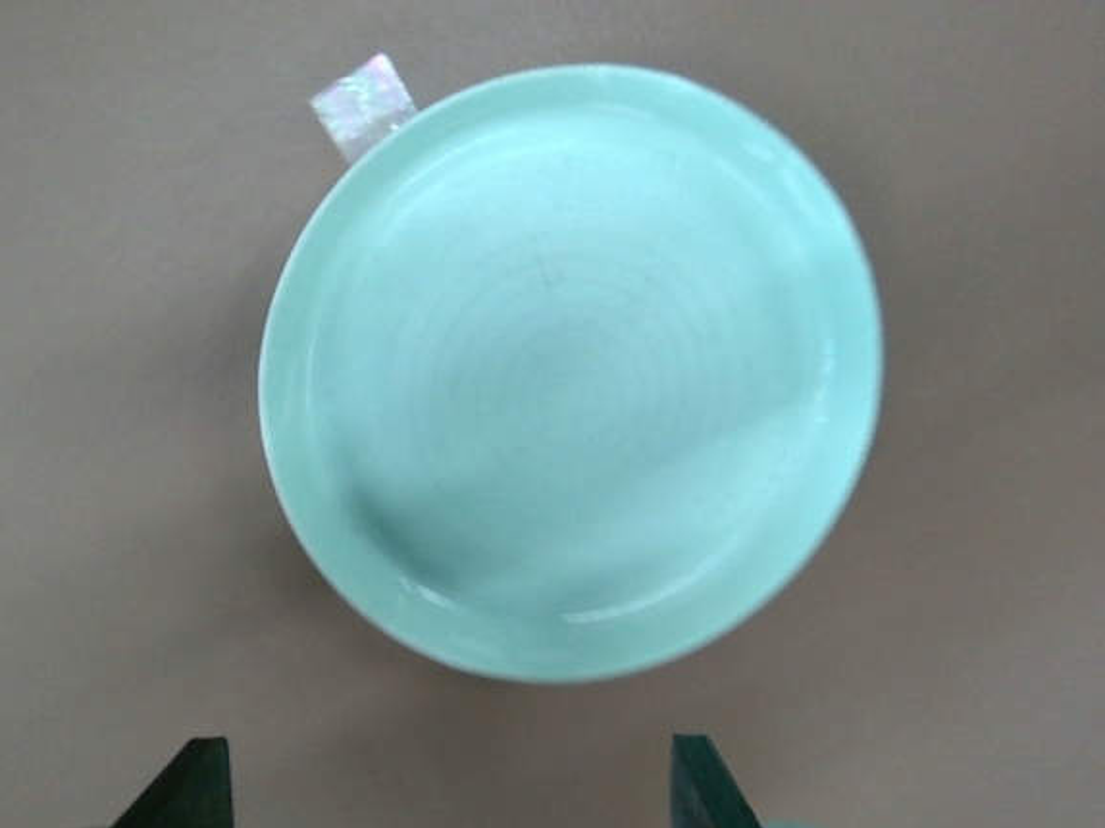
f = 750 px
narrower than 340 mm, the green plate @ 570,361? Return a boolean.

true

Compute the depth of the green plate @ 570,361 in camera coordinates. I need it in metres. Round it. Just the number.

0.23

